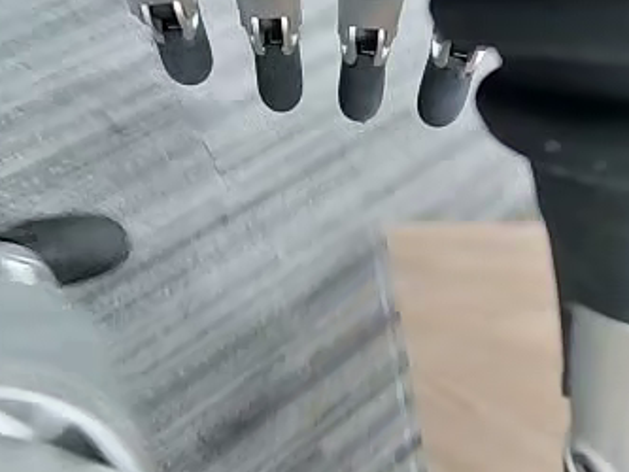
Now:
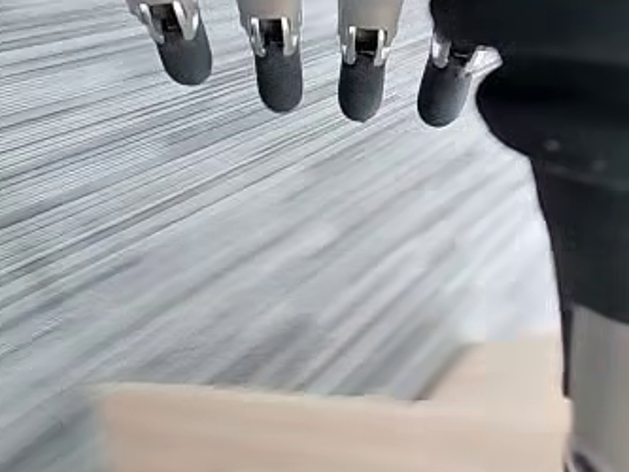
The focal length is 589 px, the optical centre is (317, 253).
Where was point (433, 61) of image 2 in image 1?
on the gripper
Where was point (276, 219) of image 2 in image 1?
hidden
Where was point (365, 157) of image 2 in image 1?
out of view
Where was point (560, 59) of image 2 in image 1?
on the gripper
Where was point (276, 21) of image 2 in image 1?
on the gripper
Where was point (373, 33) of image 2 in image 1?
on the gripper
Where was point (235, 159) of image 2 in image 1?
hidden
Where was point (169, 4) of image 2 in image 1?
on the gripper
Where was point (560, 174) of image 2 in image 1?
on the gripper
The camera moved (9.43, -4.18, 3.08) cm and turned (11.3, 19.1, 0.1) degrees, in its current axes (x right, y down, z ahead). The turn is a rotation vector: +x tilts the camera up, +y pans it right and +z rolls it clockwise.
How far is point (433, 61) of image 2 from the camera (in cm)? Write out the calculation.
In image 1: it moves with the camera, so can't triangulate
Estimated depth ≈ 15.3 cm
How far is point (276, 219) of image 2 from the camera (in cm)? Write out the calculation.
In image 1: hidden, so can't triangulate
Estimated depth ≈ 91.0 cm
